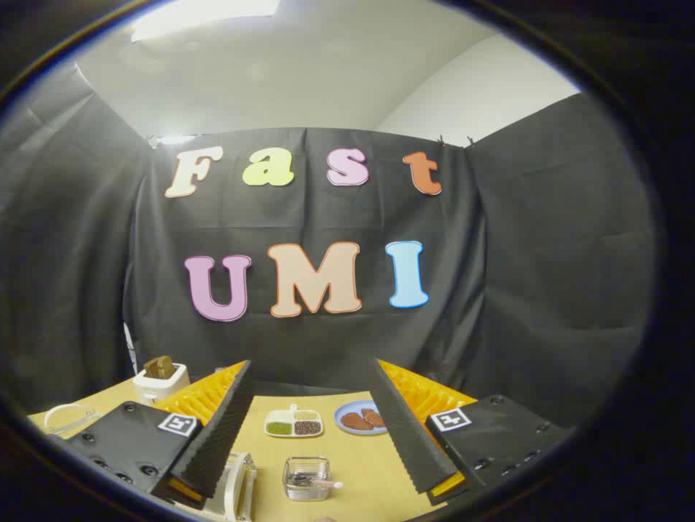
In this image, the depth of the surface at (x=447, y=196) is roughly 45.2 inches.
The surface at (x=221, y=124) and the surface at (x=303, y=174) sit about 84.8 inches from each other.
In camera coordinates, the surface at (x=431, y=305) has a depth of 38.3 inches.
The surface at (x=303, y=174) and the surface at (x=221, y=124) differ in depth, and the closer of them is the surface at (x=303, y=174).
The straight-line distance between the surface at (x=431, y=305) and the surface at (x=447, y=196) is 25.8 inches.
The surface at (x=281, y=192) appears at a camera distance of 39.4 inches.
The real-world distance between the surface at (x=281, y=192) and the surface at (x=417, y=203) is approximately 25.4 inches.
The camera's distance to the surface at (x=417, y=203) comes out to 43.6 inches.
